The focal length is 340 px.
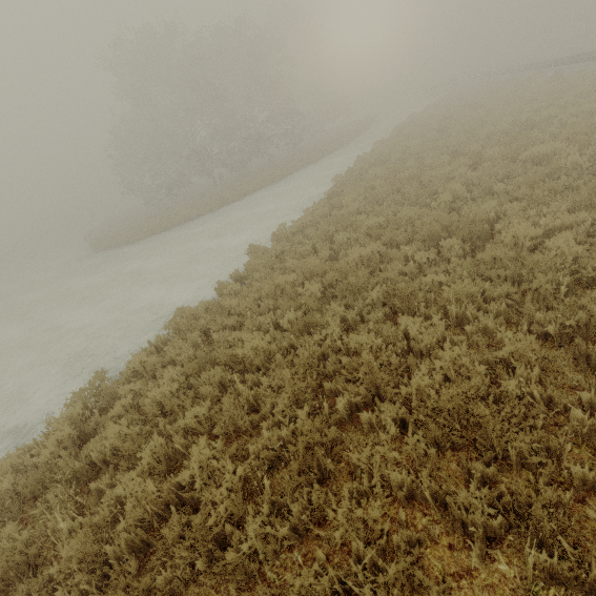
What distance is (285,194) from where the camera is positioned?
74.2 feet

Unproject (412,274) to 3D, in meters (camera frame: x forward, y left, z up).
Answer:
(7.21, -2.41, 0.51)

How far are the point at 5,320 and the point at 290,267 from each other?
18.9 meters

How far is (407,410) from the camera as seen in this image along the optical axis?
4.28m

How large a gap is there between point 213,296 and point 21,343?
393 inches

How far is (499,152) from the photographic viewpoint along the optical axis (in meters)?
11.8

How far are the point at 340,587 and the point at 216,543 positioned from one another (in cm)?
148

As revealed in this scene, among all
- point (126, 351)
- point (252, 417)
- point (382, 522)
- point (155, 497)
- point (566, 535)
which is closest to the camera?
point (566, 535)

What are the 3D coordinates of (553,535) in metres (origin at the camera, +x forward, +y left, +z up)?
(2.85, -2.03, -1.89)

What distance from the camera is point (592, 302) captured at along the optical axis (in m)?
4.35

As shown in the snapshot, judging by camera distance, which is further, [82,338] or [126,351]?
[82,338]

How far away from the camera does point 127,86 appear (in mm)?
30148

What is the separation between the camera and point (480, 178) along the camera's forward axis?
9403 millimetres

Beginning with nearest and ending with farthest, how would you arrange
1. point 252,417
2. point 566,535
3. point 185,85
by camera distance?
point 566,535 → point 252,417 → point 185,85

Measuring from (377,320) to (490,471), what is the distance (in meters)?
3.09

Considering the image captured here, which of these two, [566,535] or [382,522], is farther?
[382,522]

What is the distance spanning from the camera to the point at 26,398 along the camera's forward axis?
30.3 ft
